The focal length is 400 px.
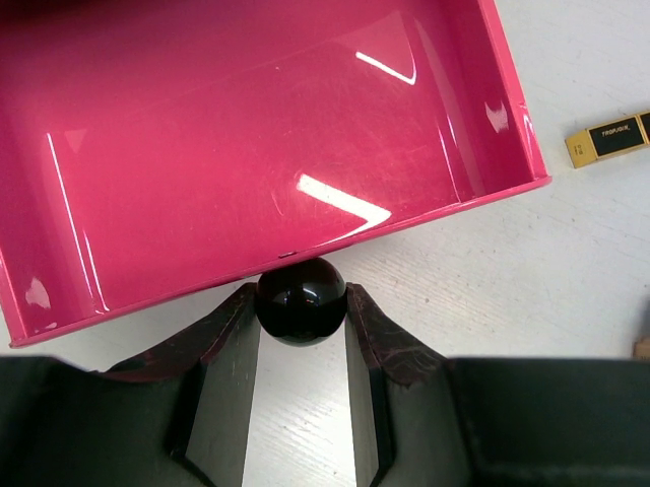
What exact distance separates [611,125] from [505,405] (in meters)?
0.311

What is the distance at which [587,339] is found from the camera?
27.3cm

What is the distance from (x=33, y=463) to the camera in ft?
0.120

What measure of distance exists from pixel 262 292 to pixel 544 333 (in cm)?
22.7

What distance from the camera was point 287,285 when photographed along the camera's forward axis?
0.438 ft

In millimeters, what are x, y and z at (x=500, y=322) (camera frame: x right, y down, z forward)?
(126, 51, 273)

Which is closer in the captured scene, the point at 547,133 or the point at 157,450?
the point at 157,450

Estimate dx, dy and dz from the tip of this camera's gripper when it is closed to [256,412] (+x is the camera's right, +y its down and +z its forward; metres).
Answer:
(-0.035, 0.094, 0.116)

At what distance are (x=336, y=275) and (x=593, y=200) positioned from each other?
24.1 centimetres

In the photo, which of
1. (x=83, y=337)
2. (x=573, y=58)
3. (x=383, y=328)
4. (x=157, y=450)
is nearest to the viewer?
(x=157, y=450)

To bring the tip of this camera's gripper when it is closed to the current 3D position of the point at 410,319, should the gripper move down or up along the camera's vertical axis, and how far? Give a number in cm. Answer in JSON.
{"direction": "down", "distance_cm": 3.2}

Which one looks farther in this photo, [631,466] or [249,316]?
[249,316]

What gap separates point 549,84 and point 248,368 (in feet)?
0.981

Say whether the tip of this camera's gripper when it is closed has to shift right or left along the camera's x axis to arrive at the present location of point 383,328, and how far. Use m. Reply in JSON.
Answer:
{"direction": "right", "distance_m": 0.022}

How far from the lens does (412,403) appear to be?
47 millimetres

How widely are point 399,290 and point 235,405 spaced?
0.189 meters

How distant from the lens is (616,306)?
0.275 m

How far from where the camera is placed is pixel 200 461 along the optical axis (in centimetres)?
7.4

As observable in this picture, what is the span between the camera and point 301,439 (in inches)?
10.41

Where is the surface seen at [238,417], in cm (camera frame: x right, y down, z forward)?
(-2.1, 4.5, 10.6)

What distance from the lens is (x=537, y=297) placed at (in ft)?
0.903

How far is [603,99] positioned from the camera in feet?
0.947

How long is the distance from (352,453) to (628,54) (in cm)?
34.9

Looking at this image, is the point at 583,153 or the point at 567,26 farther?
the point at 567,26

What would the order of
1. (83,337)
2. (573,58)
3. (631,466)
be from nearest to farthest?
(631,466), (83,337), (573,58)

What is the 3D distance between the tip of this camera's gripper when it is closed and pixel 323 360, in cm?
13.4

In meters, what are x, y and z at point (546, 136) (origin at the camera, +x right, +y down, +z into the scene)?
(0.166, -0.080, 0.286)
